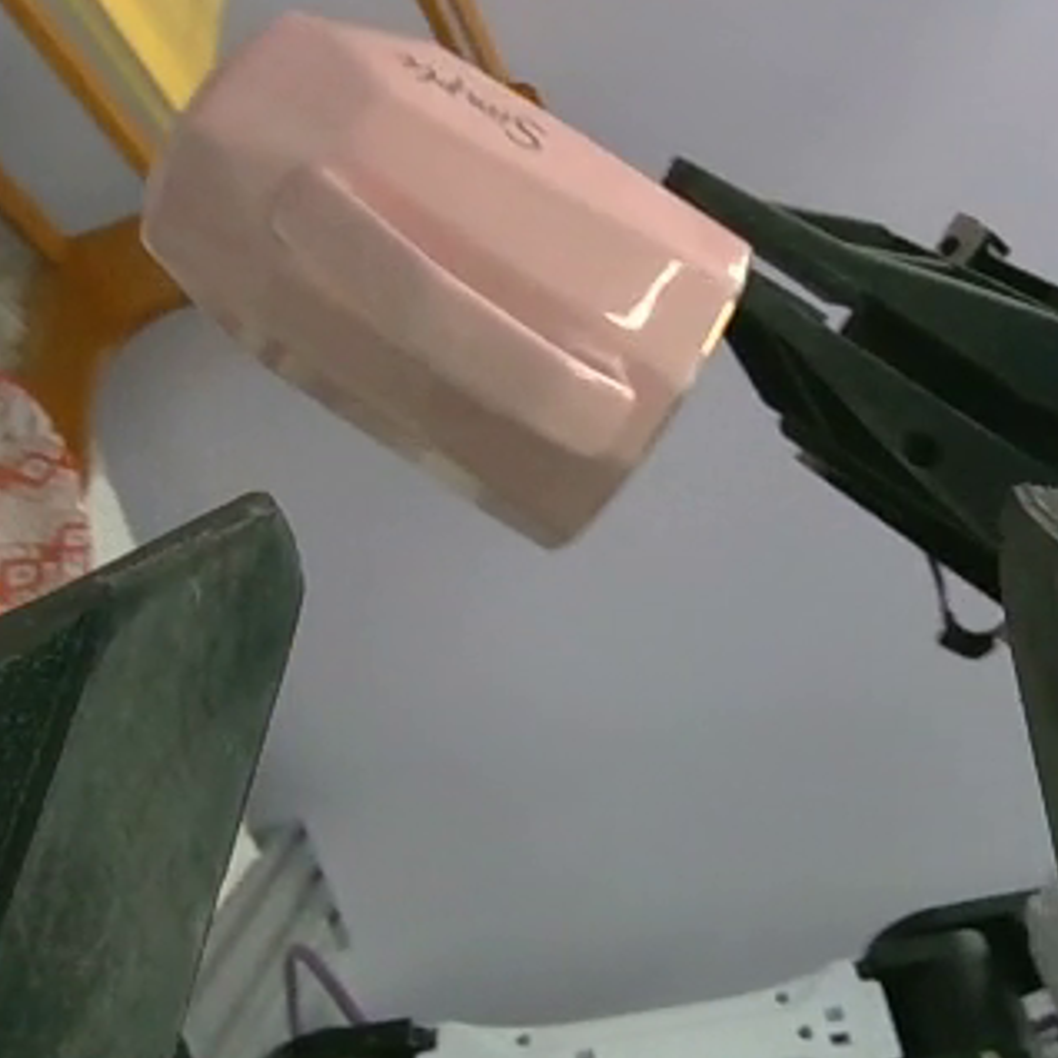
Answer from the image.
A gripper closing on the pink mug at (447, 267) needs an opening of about 7.3cm.
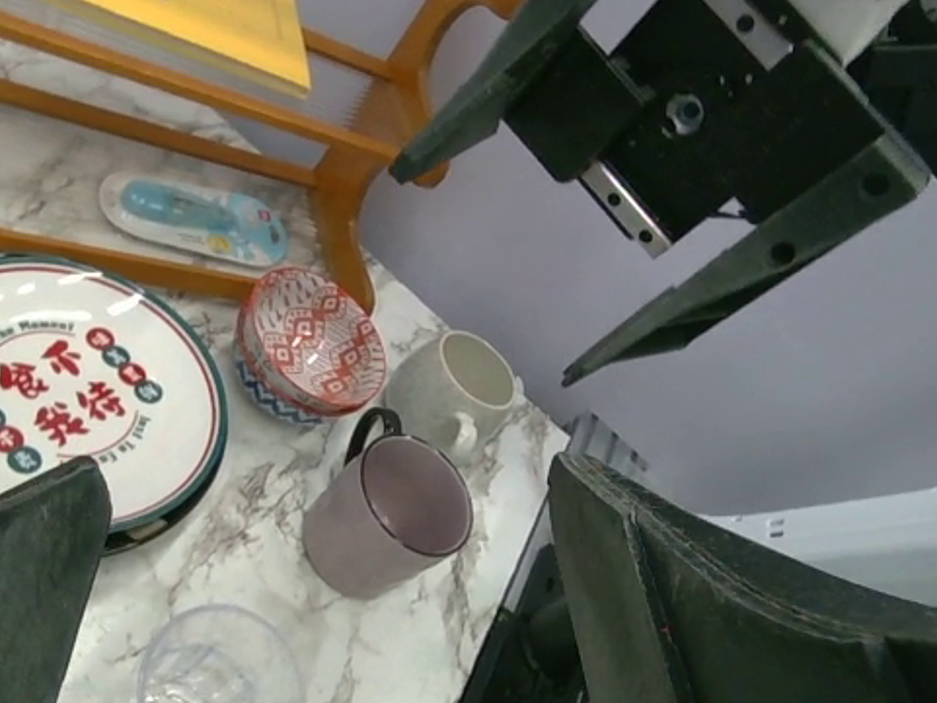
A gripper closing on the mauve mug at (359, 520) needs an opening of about 8.2cm.
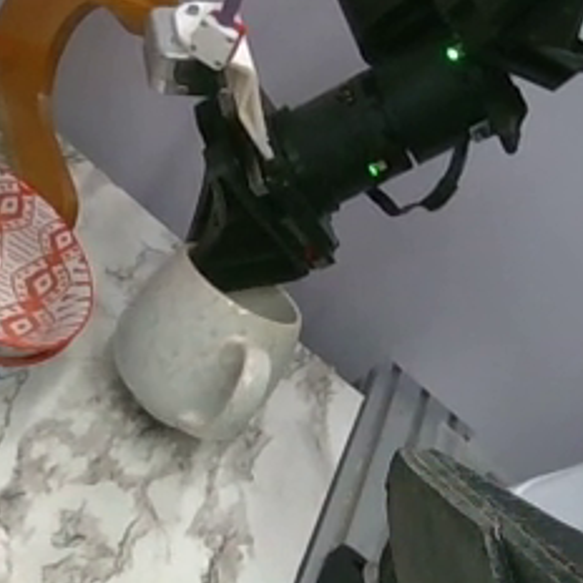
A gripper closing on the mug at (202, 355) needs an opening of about 9.1cm.
